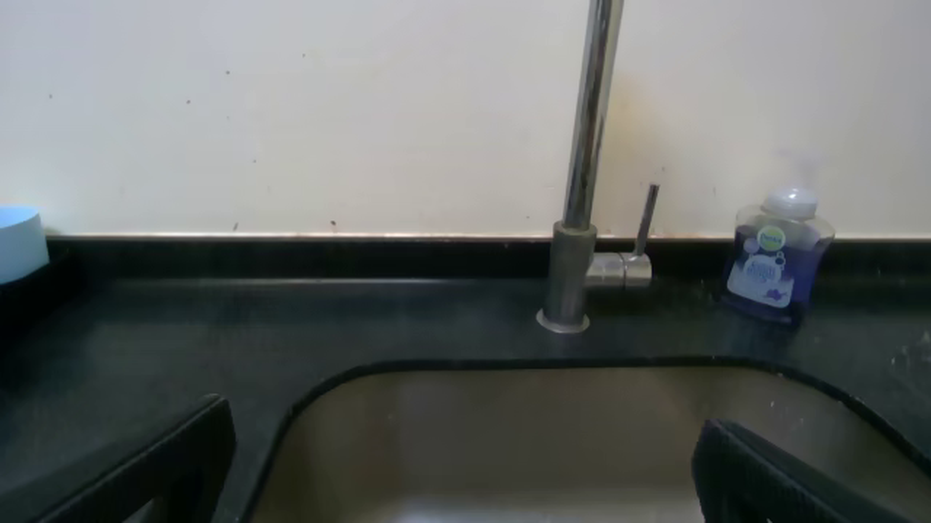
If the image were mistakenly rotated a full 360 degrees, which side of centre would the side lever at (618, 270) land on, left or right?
right
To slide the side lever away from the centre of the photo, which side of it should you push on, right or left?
left
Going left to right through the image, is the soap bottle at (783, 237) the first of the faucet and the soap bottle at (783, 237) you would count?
no
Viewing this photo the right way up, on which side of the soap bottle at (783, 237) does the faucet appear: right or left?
left
